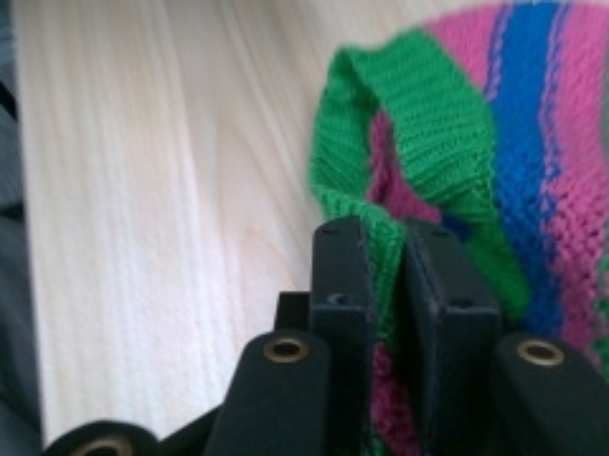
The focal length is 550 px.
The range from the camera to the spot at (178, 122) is 7.3 inches.
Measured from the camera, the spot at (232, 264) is 6.3 inches away.
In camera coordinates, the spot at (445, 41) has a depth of 5.6 inches.
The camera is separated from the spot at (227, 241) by 6.4 inches.
